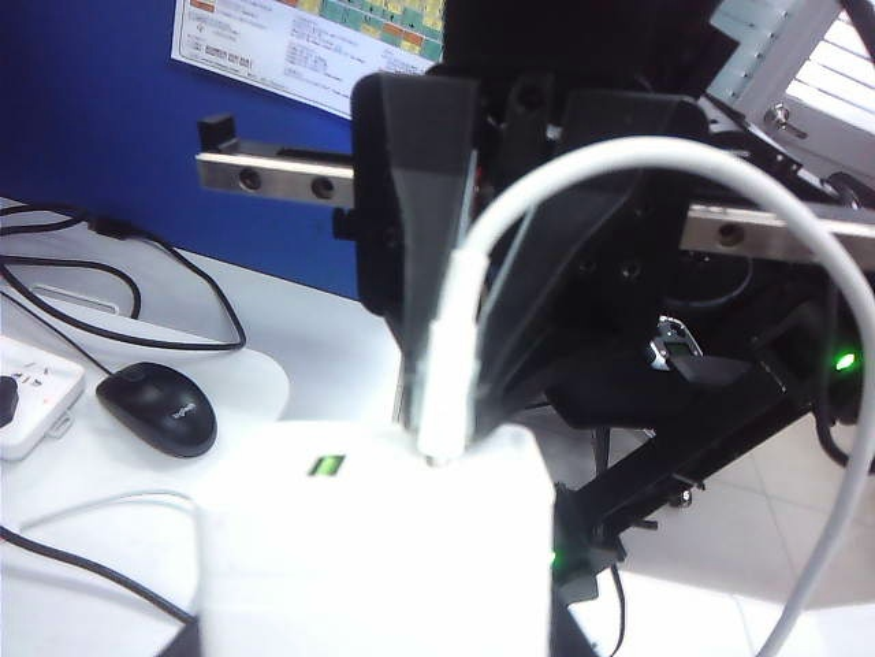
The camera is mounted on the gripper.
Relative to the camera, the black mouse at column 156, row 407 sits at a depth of 20 inches.
